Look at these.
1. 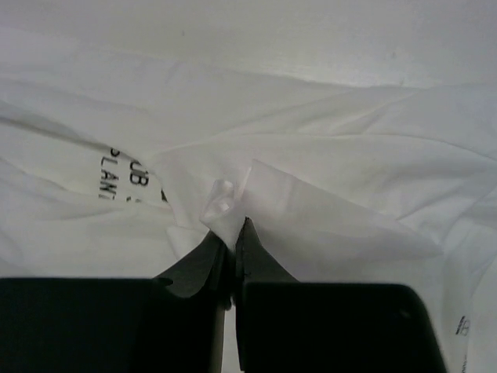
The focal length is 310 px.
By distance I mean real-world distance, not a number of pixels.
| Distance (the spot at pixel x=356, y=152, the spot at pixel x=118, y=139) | 23 centimetres |
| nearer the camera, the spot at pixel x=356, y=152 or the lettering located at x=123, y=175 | The spot at pixel x=356, y=152 |
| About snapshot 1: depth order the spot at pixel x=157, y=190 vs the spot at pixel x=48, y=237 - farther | The spot at pixel x=48, y=237 |
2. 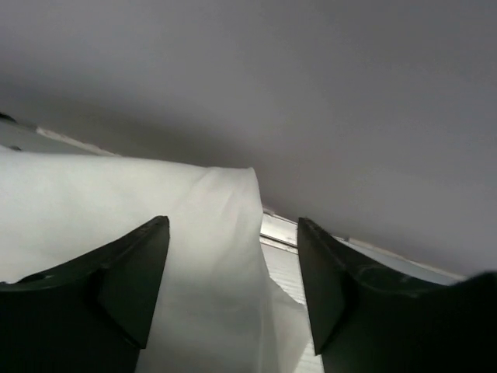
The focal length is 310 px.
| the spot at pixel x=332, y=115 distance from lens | 15 centimetres |
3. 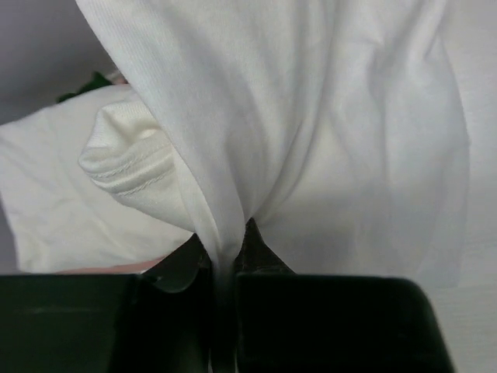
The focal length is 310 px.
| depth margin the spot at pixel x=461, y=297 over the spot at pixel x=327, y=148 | 4 centimetres |
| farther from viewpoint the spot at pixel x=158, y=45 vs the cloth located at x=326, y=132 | The cloth located at x=326, y=132 |
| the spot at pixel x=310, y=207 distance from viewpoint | 22 centimetres |
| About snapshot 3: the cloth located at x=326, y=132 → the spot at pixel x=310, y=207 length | 6 centimetres |
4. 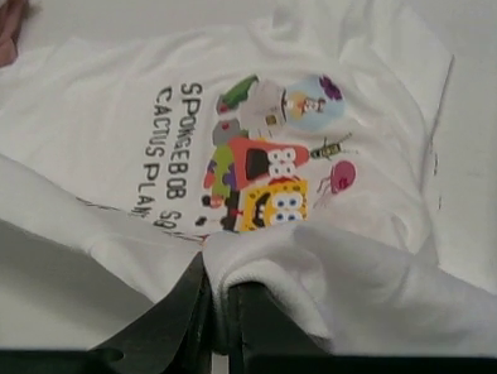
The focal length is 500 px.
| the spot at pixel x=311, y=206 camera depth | 45 centimetres |
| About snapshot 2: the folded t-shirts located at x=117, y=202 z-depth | 18 centimetres |
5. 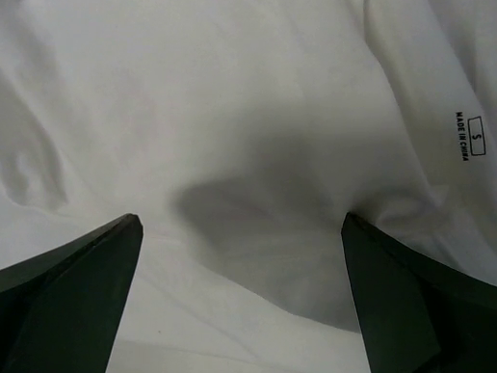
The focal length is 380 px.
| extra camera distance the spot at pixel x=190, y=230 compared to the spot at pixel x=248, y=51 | 5 centimetres |
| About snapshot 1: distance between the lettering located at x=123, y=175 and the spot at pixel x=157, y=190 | 4 centimetres |
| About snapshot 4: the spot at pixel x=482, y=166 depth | 42 centimetres |
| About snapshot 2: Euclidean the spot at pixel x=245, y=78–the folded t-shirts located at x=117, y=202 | 10 centimetres |
